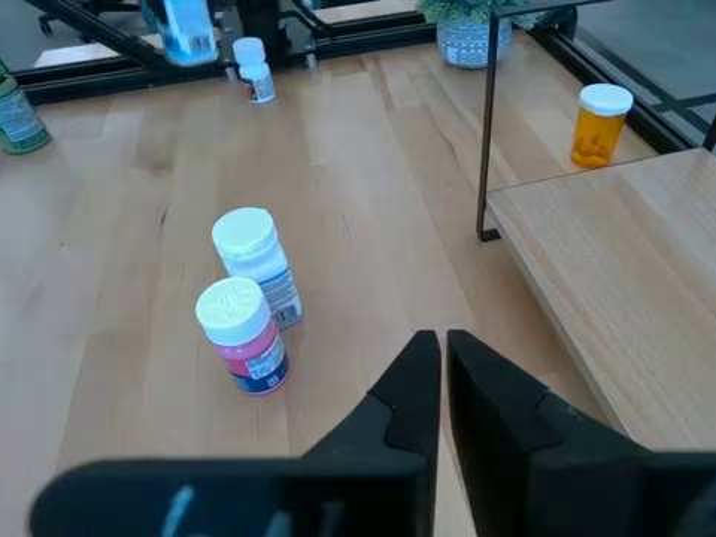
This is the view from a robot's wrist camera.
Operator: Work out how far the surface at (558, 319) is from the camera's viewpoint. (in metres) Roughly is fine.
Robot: 0.28 m
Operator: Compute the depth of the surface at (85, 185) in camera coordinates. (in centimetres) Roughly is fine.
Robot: 52 cm
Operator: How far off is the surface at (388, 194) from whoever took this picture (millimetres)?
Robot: 449 mm
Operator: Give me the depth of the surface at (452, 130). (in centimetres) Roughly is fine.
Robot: 51 cm
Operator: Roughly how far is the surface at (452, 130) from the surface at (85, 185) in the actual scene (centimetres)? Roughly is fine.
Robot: 39 cm
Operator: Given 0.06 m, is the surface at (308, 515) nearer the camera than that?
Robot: Yes
